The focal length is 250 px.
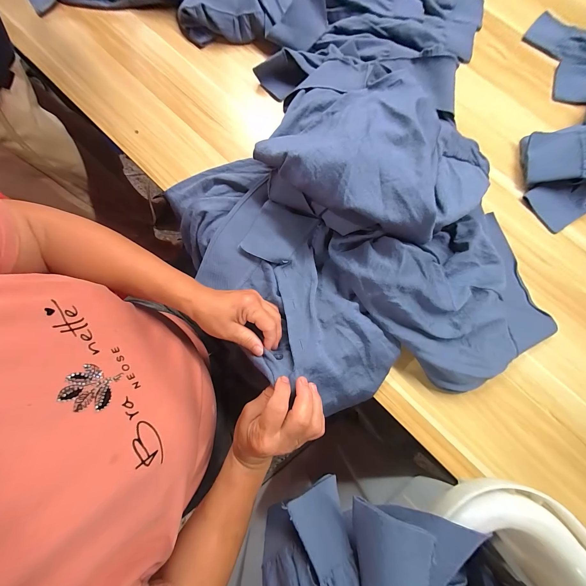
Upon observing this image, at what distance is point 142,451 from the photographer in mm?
198

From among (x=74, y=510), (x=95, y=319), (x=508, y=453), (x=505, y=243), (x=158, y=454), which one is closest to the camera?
(x=74, y=510)

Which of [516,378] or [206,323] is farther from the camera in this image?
[516,378]

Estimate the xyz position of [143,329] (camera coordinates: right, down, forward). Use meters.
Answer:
(-0.162, 0.040, 0.274)

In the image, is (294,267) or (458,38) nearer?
(294,267)

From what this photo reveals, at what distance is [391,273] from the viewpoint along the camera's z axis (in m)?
0.299

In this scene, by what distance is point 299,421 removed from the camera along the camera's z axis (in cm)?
24.7

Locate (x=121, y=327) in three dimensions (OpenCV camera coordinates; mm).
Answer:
(-167, 33, 247)

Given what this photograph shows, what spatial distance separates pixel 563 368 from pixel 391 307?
0.277 m

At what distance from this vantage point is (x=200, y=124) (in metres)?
0.430

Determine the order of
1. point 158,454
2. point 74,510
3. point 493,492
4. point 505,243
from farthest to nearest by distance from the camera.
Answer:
point 505,243
point 493,492
point 158,454
point 74,510

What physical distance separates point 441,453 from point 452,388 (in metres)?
0.087

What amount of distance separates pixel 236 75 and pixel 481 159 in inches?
16.93

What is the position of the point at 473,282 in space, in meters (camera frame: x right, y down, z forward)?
(0.249, -0.015, 0.349)

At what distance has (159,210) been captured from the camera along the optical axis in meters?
1.089

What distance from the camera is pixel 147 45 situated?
0.458 meters

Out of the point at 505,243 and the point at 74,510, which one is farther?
the point at 505,243

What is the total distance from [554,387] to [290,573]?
0.408 m

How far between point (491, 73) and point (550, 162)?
216 millimetres

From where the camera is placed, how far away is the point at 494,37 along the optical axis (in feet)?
1.566

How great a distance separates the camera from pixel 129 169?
3.819 ft

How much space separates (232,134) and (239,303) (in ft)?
1.032

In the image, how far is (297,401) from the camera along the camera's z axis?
26.0 cm
